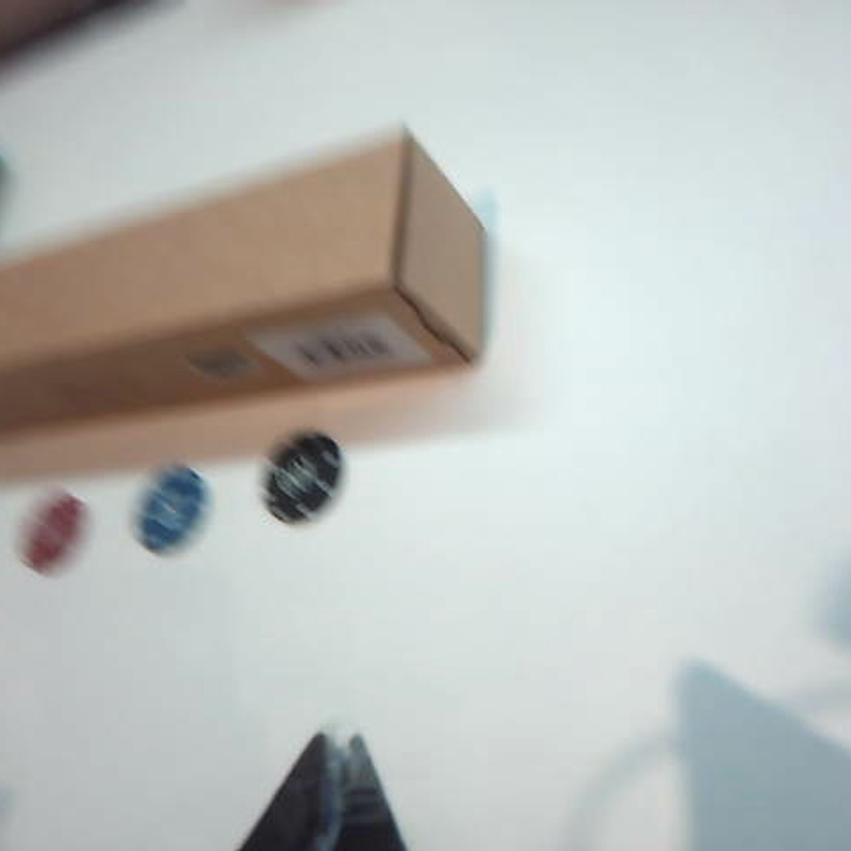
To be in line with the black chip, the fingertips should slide 3.9 cm to the left.
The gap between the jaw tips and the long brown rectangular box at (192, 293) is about 22.9 cm.
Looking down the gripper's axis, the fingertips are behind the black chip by 20.0 cm.
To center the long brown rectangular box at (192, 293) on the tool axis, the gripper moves 7.6 cm to the left and 3.2 cm down.
